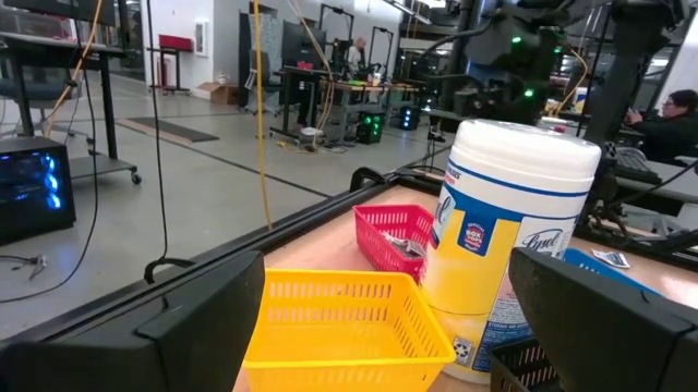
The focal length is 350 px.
How far are the surface at (289, 185) and the glossy plastic tub at (502, 250) from each other? A rough figure will do.
Answer: Roughly 94 inches in a straight line.
Say whether the surface at (289, 185) sits closer to the lens than the glossy plastic tub at (502, 250) does.
Answer: No
Tell me whether the surface at (296, 259) is closer to the camera than the surface at (591, 249).
Answer: Yes
How far is it from the surface at (591, 249) over to the surface at (296, 259)? A rough figure will do.
Answer: About 21 inches apart.
